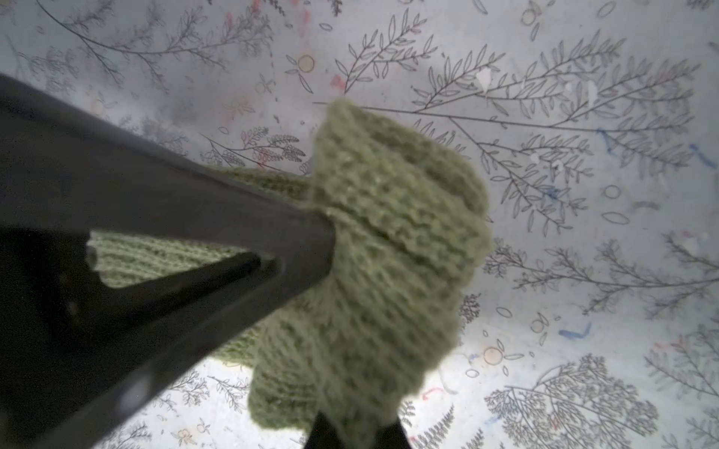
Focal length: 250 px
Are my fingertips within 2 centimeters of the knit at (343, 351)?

No.

